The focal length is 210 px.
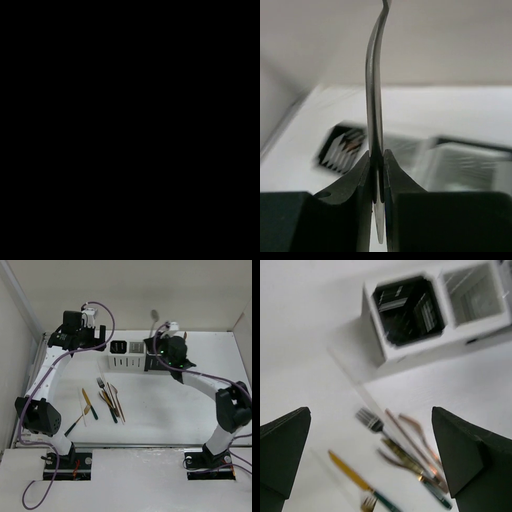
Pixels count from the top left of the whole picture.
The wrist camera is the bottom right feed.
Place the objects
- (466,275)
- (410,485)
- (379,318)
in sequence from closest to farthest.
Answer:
(379,318)
(466,275)
(410,485)

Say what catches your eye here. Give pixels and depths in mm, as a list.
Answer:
- black end box [409,310]: 369 mm
- utensils [401,452]: 395 mm

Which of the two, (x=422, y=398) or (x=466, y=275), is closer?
(x=466, y=275)

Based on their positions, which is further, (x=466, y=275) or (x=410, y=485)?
(x=410, y=485)

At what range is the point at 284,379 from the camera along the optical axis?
373 mm

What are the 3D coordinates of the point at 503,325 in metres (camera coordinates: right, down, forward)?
(0.164, -0.084, 0.292)

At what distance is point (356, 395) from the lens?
0.390 meters

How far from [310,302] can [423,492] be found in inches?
16.84

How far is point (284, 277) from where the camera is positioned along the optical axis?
0.376m

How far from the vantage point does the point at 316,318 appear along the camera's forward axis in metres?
0.383

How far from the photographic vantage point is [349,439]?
0.387m

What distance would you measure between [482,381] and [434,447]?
0.166 m

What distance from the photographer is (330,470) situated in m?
0.381

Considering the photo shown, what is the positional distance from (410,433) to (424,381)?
4.14 inches

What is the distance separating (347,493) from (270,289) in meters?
0.411

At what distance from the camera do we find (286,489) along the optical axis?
109 millimetres

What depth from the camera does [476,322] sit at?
11.25 inches

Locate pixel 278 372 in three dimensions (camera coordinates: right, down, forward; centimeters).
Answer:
(-19.8, -2.6, 37.2)
